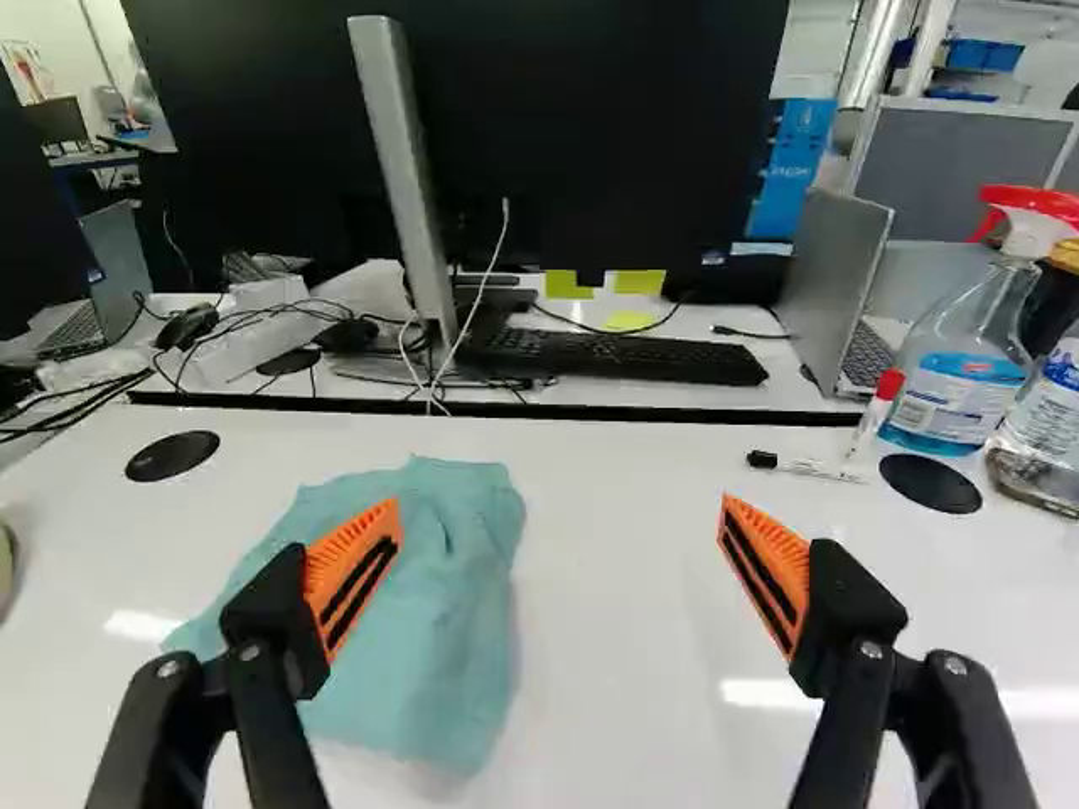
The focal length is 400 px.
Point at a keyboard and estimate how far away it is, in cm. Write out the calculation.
Pixel: (508, 353)
Opposite edges: (459, 349), (757, 362)
Apparent size = sqrt((757 - 459)**2 + (362 - 349)**2) = 298 px
True size ~ 43.3 cm
Distance from the camera = focal length * true size / apparent size = 400 * 43.3 / 298 = 58.1 cm
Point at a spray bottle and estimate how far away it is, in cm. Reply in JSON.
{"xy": [965, 361], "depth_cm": 38.8}
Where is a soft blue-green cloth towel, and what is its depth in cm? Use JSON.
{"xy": [417, 690], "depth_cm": 23.9}
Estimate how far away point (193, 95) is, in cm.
46.8
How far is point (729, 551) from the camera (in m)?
0.171
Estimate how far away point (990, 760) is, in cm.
7.8
